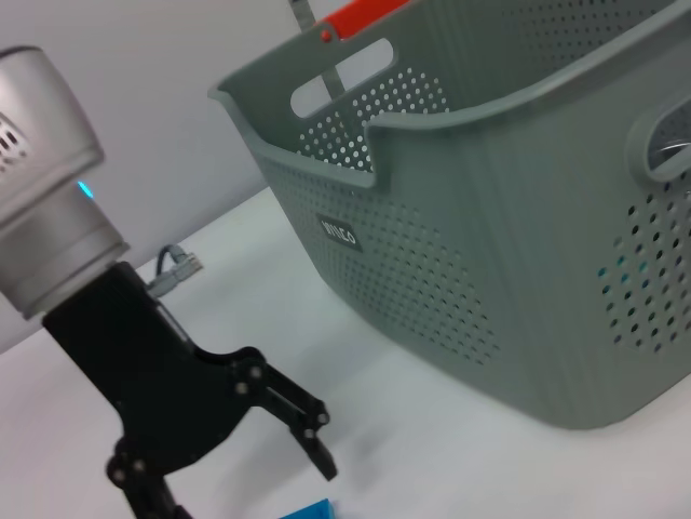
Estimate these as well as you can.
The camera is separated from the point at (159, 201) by 0.83 m.
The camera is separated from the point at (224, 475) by 0.44 m.
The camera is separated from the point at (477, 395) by 0.40 m.
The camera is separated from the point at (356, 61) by 0.88 m.
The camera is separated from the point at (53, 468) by 0.53 m.
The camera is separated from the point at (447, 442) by 0.38 m.
